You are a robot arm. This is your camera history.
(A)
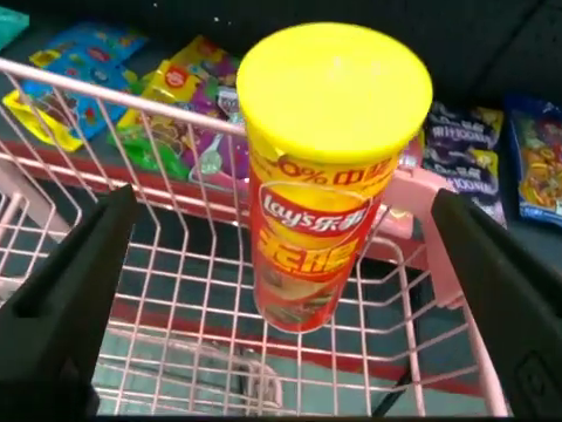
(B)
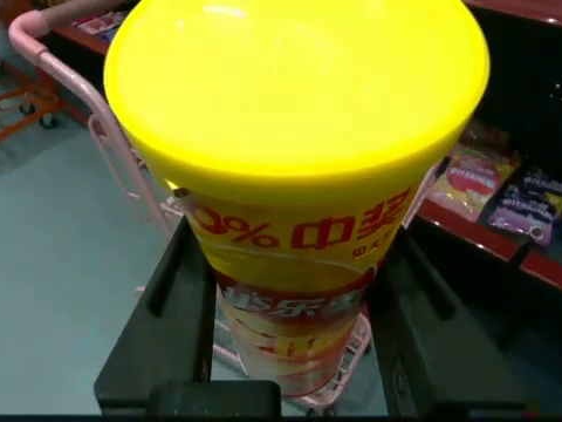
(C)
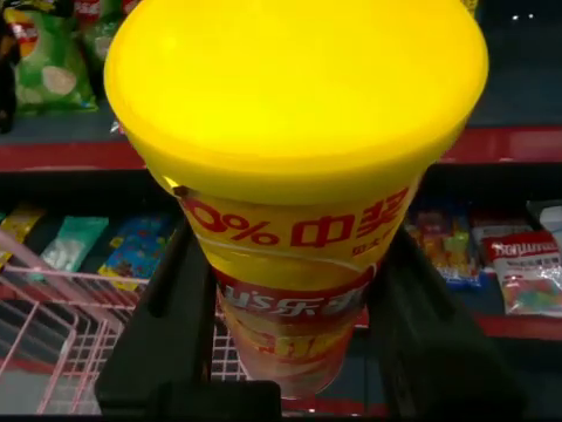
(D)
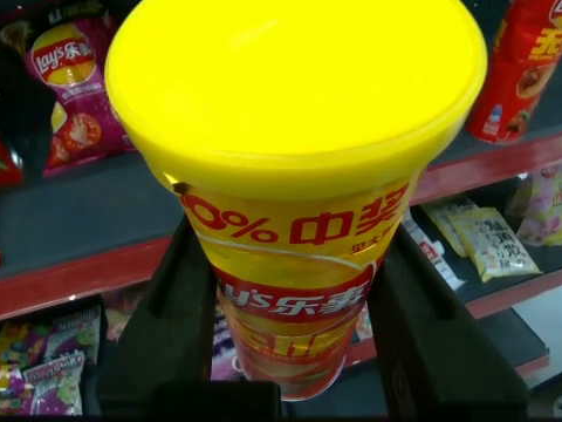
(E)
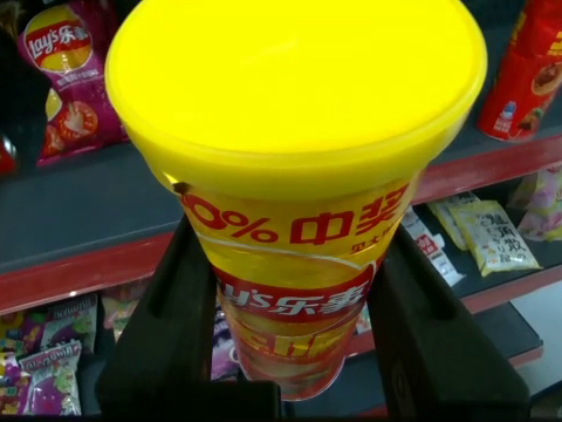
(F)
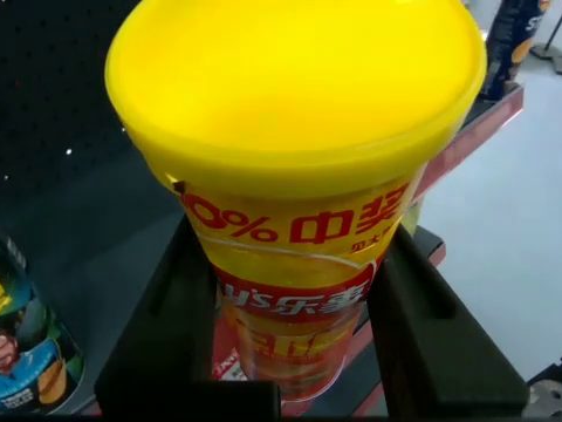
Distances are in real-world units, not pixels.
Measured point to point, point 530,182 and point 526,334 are 94.5 cm apart.
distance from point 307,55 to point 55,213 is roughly 44.3 cm
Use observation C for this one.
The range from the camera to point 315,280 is 7.5 cm.
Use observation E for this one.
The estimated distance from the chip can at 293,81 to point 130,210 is 36.7 cm.
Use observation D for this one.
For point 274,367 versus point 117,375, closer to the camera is point 117,375.
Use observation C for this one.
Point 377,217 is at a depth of 6.4 cm.
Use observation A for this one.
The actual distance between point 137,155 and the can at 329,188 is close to 37.3 cm.
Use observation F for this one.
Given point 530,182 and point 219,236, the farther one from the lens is point 530,182.
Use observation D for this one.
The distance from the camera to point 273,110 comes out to 5.5 cm.
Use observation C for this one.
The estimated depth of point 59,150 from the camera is 57.1 cm.
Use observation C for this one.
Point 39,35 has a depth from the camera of 58.0 cm.
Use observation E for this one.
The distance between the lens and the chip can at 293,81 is 5.7 cm.
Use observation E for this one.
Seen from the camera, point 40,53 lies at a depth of 41.1 cm.
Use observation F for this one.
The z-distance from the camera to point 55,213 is 41.8 cm.
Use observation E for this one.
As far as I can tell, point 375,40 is 6.2 cm from the camera.
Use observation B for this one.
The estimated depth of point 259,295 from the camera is 8.3 cm.
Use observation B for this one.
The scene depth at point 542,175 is 88.4 cm.
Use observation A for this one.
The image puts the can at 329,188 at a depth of 13.6 cm.
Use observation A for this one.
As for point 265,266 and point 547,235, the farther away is point 547,235.
